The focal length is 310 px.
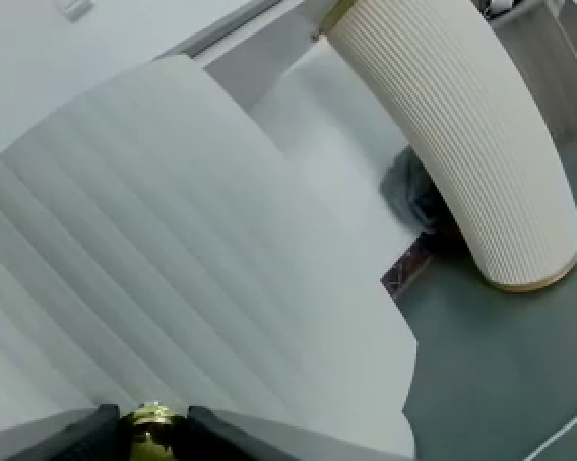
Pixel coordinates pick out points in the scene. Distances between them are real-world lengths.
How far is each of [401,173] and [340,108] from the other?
0.869 feet

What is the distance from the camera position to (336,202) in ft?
3.226

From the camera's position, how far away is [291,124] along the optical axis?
36.59 inches

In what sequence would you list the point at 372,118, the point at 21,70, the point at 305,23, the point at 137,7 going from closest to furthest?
1. the point at 305,23
2. the point at 21,70
3. the point at 137,7
4. the point at 372,118

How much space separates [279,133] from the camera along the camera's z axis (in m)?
0.915

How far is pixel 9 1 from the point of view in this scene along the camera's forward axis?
59.6 centimetres

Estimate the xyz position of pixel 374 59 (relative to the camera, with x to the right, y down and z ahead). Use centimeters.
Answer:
(19.0, -33.2, 61.9)

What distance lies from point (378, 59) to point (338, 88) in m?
0.395

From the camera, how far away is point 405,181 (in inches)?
36.57

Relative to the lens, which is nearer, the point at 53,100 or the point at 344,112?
the point at 53,100

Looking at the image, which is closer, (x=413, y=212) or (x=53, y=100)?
(x=53, y=100)

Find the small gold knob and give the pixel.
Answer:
(151, 439)

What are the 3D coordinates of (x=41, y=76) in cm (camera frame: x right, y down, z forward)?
(-66.5, -49.0, 65.1)

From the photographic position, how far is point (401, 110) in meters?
0.682

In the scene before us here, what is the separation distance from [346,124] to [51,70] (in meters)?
0.908

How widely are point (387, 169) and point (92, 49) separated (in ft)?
3.197

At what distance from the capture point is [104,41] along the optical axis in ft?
2.372

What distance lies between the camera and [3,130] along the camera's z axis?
607 millimetres
